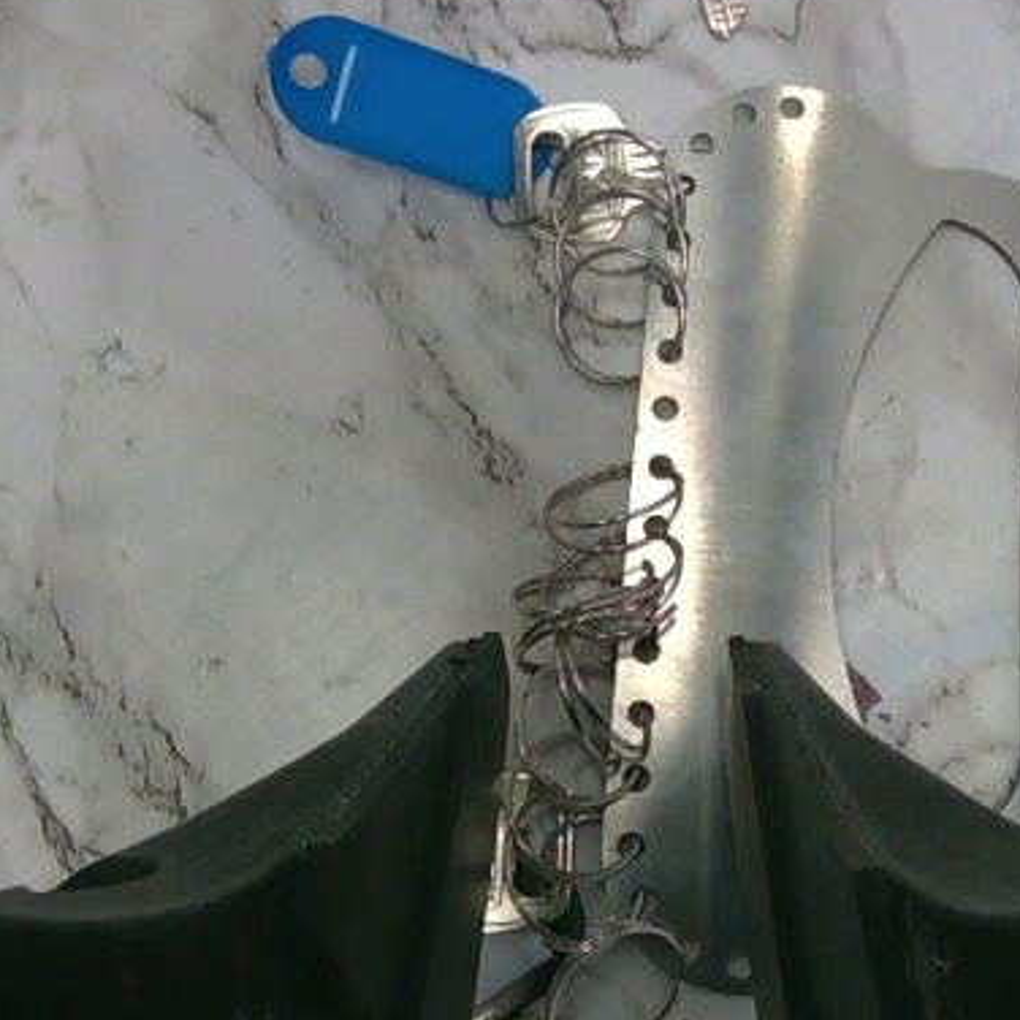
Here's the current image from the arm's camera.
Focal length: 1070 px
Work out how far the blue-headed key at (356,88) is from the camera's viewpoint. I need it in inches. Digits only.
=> 7.1
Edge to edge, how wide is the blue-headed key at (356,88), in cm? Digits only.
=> 2.1
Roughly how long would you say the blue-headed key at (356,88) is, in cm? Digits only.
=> 4.3
